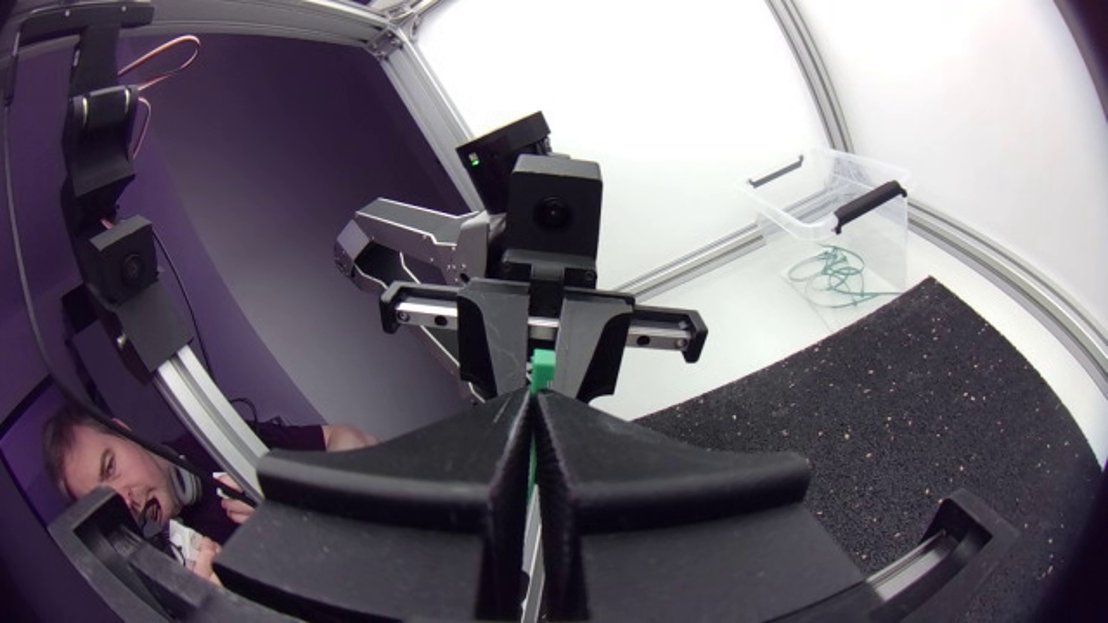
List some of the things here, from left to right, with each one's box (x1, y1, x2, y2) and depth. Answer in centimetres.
- clear plastic bin: [741, 149, 909, 329]; 32.6 cm
- green cable: [788, 246, 900, 308]; 48.2 cm

